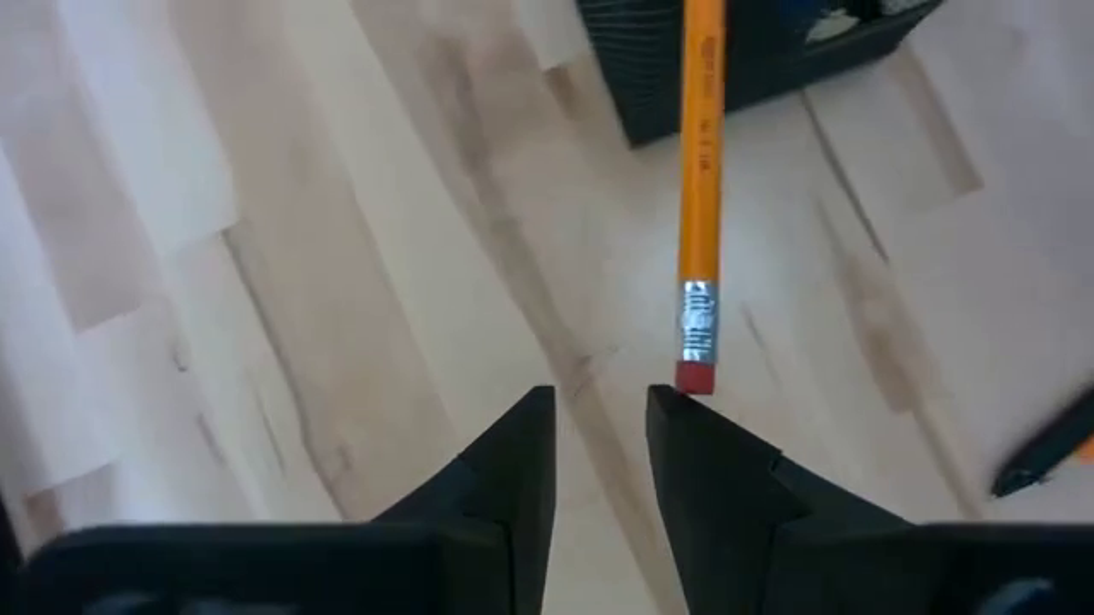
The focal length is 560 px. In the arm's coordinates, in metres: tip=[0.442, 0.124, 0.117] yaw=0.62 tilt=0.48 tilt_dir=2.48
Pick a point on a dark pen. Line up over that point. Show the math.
Dark pen: at (1065, 434)
Going straight down, the gripper lands at: (619, 392)
Error right in the picture ≈ 0.161 m
Error up in the picture ≈ -0.015 m
Picture right, in the arm's axes = (cos(yaw), sin(yaw)) = (cos(0.62), sin(0.62)) = (0.814, 0.581)
Picture up, in the arm's axes = (-sin(yaw), cos(yaw)) = (-0.581, 0.814)
Move = error right · picture right + error up · picture up = 0.161 · (0.814, 0.581) + (-0.015) · (-0.581, 0.814) = (0.140, 0.081) m
Target = tip + move = (0.442, 0.124) + (0.140, 0.081) = (0.582, 0.205) m
Distance to move = √(0.140² + 0.081²) = 0.162 m
Already lined up (within 0.02 m)? 0.162 ≥ 0.02, so no
